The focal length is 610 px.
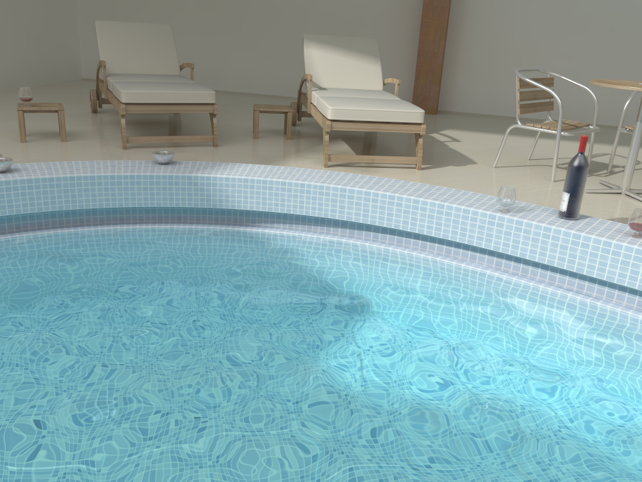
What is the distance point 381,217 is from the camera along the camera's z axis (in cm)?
354

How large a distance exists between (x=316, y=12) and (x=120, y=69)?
2.98 metres

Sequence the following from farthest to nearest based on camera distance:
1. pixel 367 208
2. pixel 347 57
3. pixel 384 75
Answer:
pixel 384 75
pixel 347 57
pixel 367 208

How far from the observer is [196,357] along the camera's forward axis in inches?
91.9

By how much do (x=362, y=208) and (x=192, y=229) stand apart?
1.04 metres

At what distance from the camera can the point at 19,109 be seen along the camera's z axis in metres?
4.42

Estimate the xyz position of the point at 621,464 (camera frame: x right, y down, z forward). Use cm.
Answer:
(94, 70, 190)

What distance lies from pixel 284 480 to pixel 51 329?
1267mm

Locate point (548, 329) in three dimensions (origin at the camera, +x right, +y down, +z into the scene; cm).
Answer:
(102, 40, 274)

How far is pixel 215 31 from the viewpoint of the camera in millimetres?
7897

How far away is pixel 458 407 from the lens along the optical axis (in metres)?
2.13

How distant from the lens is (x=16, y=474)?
66.9 inches

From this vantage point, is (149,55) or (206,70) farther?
(206,70)

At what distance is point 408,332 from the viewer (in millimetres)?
2627

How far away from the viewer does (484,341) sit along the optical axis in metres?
2.59

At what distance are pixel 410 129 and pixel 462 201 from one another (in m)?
1.11

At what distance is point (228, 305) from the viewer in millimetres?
2767

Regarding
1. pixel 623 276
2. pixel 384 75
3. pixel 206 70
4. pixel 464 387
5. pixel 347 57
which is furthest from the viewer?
pixel 206 70

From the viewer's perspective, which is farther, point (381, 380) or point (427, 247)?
point (427, 247)

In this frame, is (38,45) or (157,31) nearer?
(157,31)

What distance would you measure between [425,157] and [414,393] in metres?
3.01

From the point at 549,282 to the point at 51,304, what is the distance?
248cm

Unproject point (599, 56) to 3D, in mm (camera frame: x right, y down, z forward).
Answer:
(3186, -2106, 6954)
